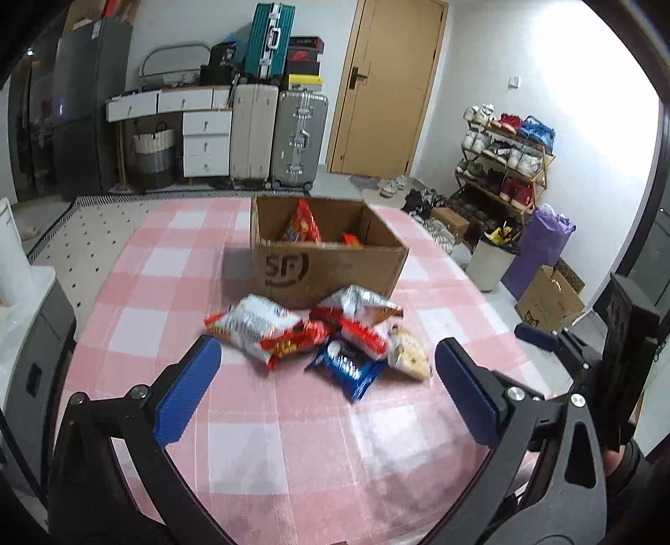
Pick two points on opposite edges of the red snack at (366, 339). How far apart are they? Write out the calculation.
Actual span ≈ 8.4 cm
Edge pixels: (340, 320), (386, 354)
Span in the image = √((386 − 340)² + (354 − 320)²) = 57 px
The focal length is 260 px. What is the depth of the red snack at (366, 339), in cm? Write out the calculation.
Distance from the camera = focal length × actual span ÷ span in the image = 260 × 8.4 ÷ 57 = 38.3 cm
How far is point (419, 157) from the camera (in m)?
3.249
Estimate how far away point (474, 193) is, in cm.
226.2
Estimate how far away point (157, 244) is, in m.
0.551
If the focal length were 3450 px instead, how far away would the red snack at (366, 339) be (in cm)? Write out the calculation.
Distance from the camera = focal length × actual span ÷ span in the image = 3450 × 8.4 ÷ 57 = 508.4 cm
